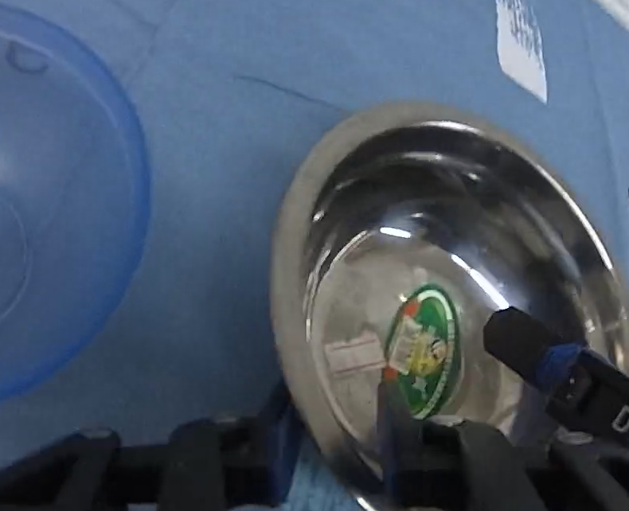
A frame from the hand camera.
I need to know: is the surface at (x=122, y=162) nearer the camera than the surface at (x=48, y=364) is? Answer yes or no.
no
I need to know: is the surface at (x=338, y=462) nearer the camera than the surface at (x=81, y=450) is? Answer yes or no.
no
I need to know: is the surface at (x=280, y=297) nearer the camera than the surface at (x=421, y=1) is? Answer yes or no.
yes
The surface at (x=482, y=295) — depth? Report lengths in cm. Round it. Write numbers in words.
twenty-one centimetres
How far does the surface at (x=122, y=162) sit from the surface at (x=48, y=364)? Report lengths in cm. Round it. Write numbers in words.
five centimetres
What's the spatial distance between the surface at (x=280, y=297) and the surface at (x=421, y=1)? Report lengths in cm. Round it. Write numbers in words.
twenty-three centimetres
